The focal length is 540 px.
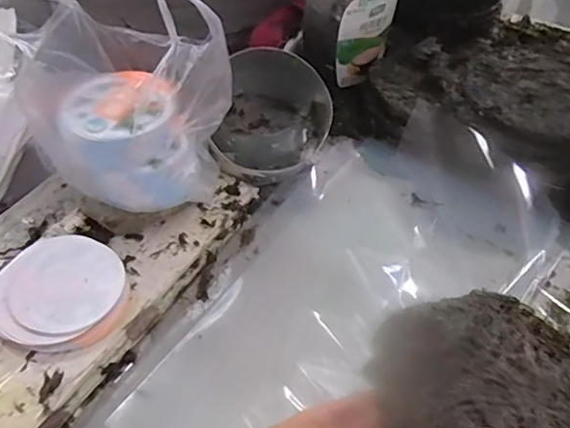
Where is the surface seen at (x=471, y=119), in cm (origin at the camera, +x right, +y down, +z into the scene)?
(24.0, -12.2, 72.4)

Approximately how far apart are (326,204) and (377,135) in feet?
0.591

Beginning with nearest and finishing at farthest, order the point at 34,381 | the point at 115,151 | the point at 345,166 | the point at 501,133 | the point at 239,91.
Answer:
the point at 34,381, the point at 115,151, the point at 501,133, the point at 345,166, the point at 239,91

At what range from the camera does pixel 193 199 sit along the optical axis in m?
0.675

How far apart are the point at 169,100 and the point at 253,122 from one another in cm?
31.6

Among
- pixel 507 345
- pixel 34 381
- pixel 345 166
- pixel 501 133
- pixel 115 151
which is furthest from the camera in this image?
pixel 345 166

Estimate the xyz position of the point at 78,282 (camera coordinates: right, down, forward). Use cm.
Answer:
(-22.6, 7.4, 57.4)

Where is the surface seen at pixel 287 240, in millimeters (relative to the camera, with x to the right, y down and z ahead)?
(2, 33, 681)

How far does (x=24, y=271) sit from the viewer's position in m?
0.581

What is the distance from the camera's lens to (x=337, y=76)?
0.908m

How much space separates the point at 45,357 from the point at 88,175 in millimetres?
206

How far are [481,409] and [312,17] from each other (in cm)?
67.7

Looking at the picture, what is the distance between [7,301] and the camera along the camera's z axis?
0.551 meters

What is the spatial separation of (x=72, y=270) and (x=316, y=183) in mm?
359

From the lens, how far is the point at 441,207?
2.469 ft

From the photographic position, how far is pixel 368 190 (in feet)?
2.487

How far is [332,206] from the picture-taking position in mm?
730

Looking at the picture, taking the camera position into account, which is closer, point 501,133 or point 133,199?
point 133,199

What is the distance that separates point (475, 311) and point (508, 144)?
0.330 meters

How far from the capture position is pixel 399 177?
0.781m

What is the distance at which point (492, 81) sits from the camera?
2.486 ft

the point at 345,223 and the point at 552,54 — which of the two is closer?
the point at 345,223

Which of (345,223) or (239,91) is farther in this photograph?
(239,91)
